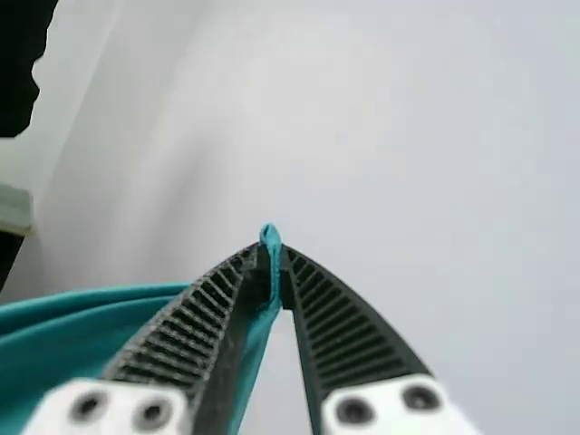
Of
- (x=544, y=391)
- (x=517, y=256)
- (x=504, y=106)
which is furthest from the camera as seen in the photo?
(x=504, y=106)

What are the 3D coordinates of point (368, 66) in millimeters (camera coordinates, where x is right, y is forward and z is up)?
(129, 641, 226)

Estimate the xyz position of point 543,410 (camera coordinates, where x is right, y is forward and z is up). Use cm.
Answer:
(24.6, 39.1, -18.9)

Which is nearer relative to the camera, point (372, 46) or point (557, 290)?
point (557, 290)

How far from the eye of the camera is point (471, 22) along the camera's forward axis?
0.55 meters

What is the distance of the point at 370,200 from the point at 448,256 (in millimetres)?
133

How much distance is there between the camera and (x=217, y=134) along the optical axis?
82.8cm

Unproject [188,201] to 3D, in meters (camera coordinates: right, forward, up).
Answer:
(-0.195, 0.833, 0.021)

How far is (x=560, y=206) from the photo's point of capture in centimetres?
43.1

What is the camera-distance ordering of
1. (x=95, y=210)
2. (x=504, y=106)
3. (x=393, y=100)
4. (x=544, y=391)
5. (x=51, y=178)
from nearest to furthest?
(x=544, y=391), (x=504, y=106), (x=393, y=100), (x=95, y=210), (x=51, y=178)

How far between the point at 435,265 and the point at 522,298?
0.10m

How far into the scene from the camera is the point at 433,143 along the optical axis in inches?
21.18

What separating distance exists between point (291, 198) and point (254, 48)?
13.93 inches

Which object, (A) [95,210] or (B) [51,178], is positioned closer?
(A) [95,210]

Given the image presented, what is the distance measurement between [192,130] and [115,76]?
1.391 feet

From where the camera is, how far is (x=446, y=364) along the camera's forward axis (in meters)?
0.46

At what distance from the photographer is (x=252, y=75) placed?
81.1 cm

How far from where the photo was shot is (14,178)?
1.17 m

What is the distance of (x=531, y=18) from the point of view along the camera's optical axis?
0.51 metres

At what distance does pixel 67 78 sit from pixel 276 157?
79.2cm

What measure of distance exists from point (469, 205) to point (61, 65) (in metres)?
1.13

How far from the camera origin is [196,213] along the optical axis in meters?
0.81

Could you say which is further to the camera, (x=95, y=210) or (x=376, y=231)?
(x=95, y=210)
